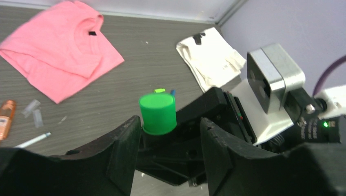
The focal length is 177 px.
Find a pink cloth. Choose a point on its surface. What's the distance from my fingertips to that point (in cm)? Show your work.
Where the fingertips would meet: pixel (169, 120), depth: about 14.9 cm
Pink cloth: pixel (61, 48), depth: about 46.0 cm
Ahead = object depth - fingertip depth = 46.0 - 14.9 = 31.1 cm
Right of the fingertips: about -29.1 cm
Down from the fingertips: about -14.9 cm
Total distance = sqrt(ahead^2 + right^2 + down^2) = sqrt(31.1^2 + (-29.1)^2 + (-14.9)^2) = 45.1 cm
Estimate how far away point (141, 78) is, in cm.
55.6
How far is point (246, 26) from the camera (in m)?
0.750
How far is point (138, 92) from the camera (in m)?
0.536
